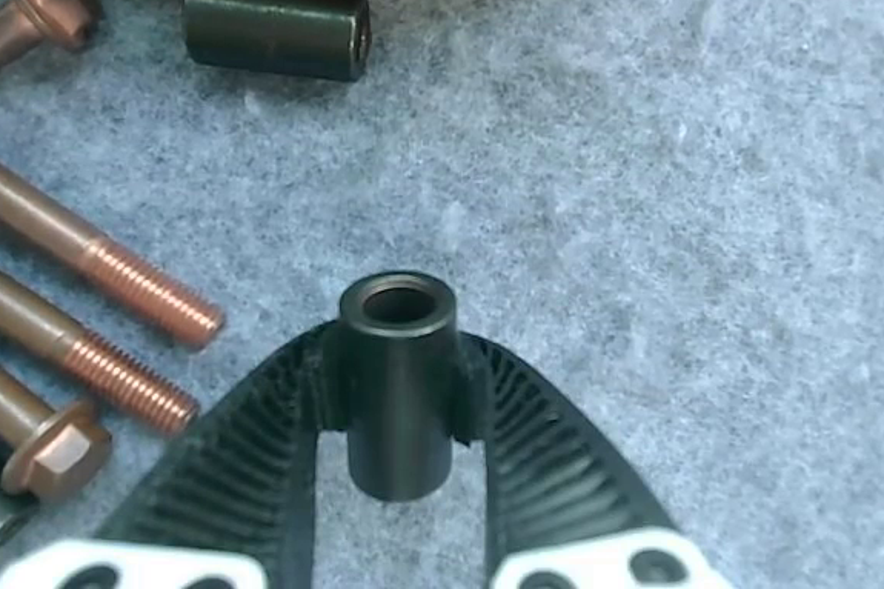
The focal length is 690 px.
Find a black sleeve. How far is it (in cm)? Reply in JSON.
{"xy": [395, 394], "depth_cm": 10.7}
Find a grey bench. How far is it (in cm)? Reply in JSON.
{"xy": [715, 159], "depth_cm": 15.0}
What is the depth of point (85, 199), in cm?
14.4
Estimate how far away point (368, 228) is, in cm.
14.5
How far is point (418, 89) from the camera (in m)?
0.15
